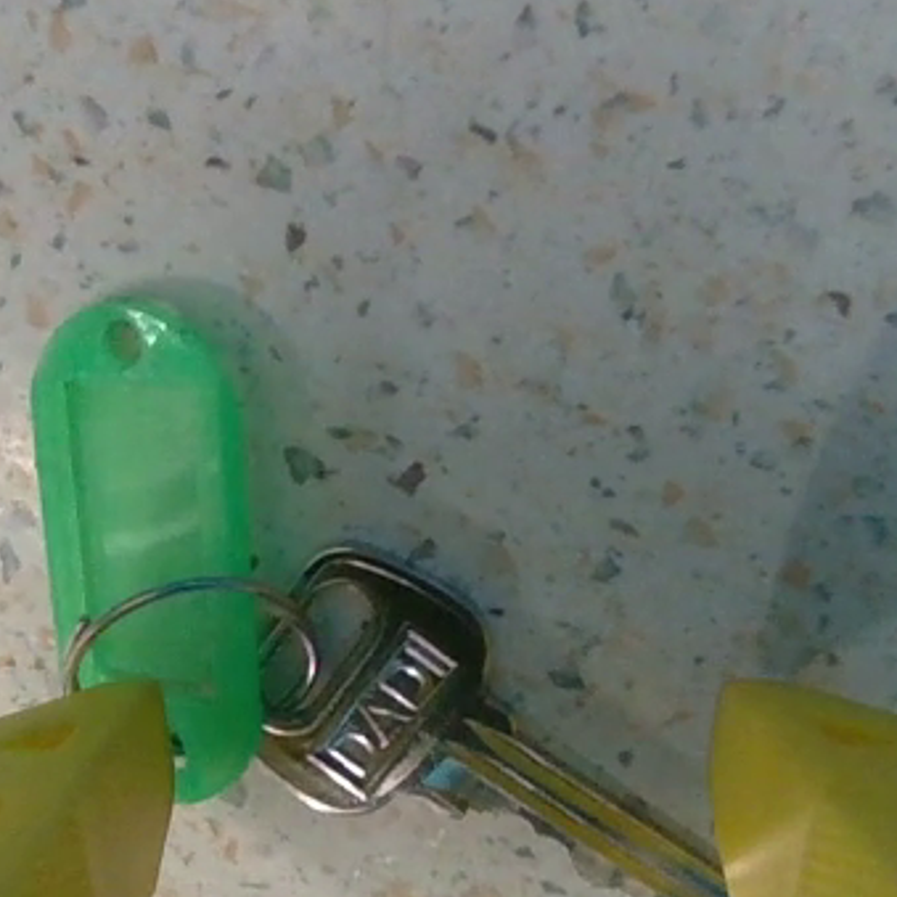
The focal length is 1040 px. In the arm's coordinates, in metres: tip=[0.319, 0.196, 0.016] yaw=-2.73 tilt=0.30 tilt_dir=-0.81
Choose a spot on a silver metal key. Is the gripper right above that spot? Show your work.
Silver metal key: pixel (395, 710)
Where the gripper would land: (442, 708)
Offset right in the picture: about -0.004 m
Offset up in the picture: about -0.001 m
Picture right, in the arm's axes = (cos(yaw), sin(yaw)) = (cos(-2.73), sin(-2.73)) = (-0.916, -0.400)
Picture up, in the arm's axes = (-sin(yaw), cos(yaw)) = (0.400, -0.916)
Move = offset right * picture right + offset up * picture up = -0.004 * (-0.916, -0.400) + (-0.001) * (0.400, -0.916) = (0.003, 0.003) m
Goal = tip + move = (0.319, 0.196) + (0.003, 0.003) = (0.322, 0.199) m
Length of the move = sqrt(0.003^2 + 0.003^2) = 0.004 m
Lined up (within 0.02 m)? 0.004 < 0.02, so yes
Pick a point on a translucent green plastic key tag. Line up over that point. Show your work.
Translucent green plastic key tag: pixel (141, 501)
Where the gripper would land: (442, 708)
Offset right in the picture: about -0.027 m
Offset up in the picture: about 0.021 m
Picture right, in the arm's axes = (cos(yaw), sin(yaw)) = (cos(-2.73), sin(-2.73)) = (-0.916, -0.400)
Picture up, in the arm's axes = (-sin(yaw), cos(yaw)) = (0.400, -0.916)
Move = offset right * picture right + offset up * picture up = -0.027 * (-0.916, -0.400) + 0.021 * (0.400, -0.916) = (0.033, -0.008) m
Goal = tip + move = (0.319, 0.196) + (0.033, -0.008) = (0.352, 0.188) m
Length of the move = sqrt(0.033^2 + (-0.008)^2) = 0.034 m
Lined up before moving (within 0.02 m)? 0.034 >= 0.02, so no
